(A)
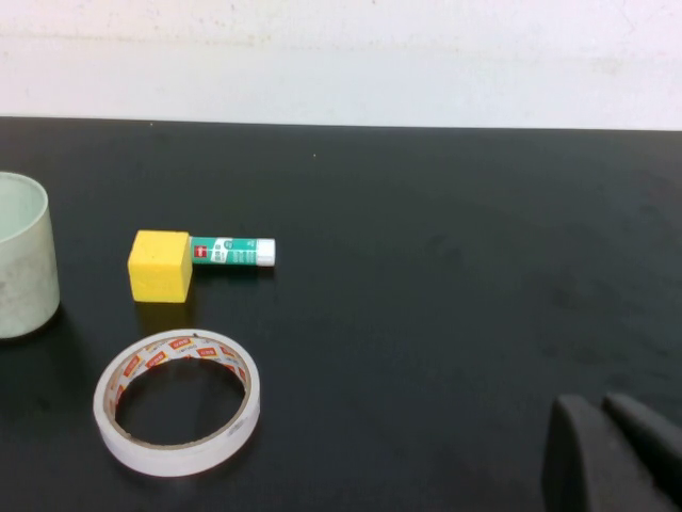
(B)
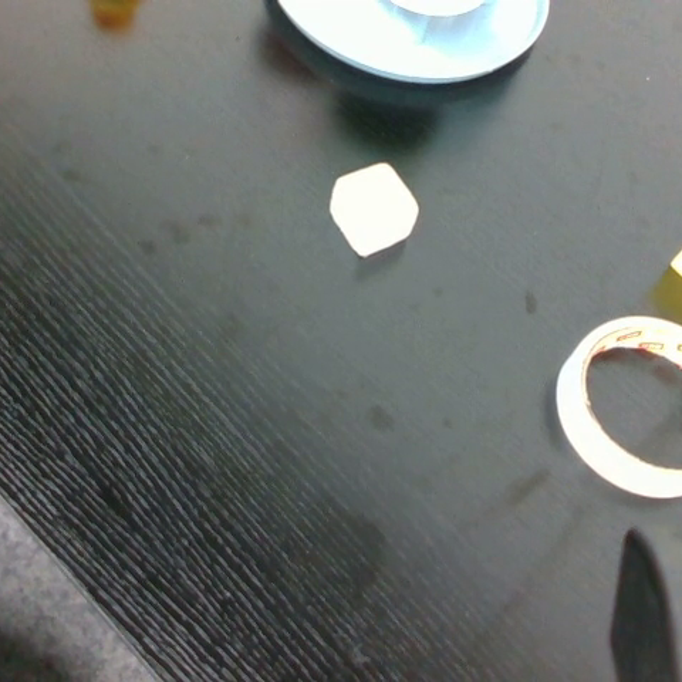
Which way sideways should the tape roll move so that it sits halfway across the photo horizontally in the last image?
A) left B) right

A)

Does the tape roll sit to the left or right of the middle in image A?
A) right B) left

B)

